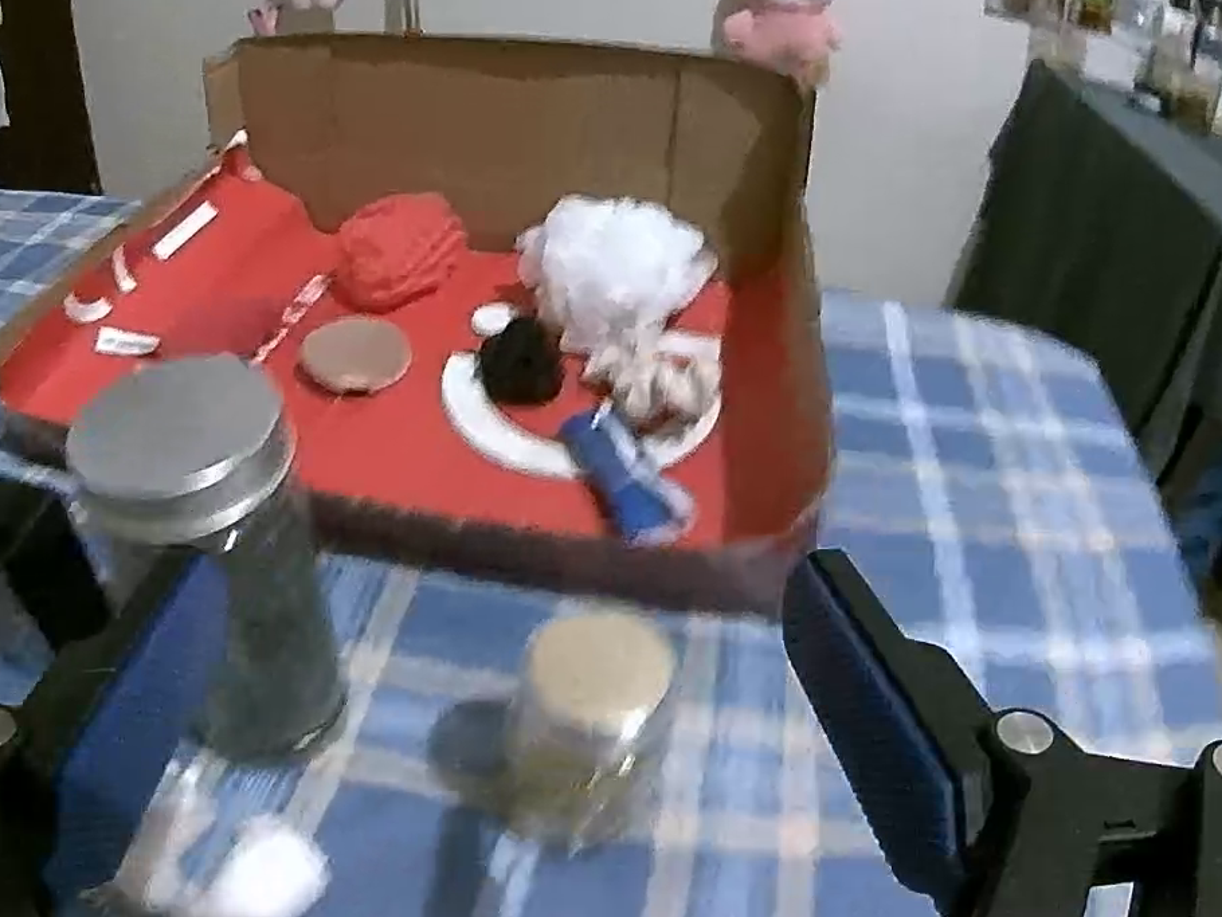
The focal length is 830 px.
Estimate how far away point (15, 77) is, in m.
1.41
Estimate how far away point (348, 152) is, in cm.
51.7
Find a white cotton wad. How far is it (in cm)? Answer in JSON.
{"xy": [607, 271], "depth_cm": 40.9}
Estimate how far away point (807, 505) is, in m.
0.26
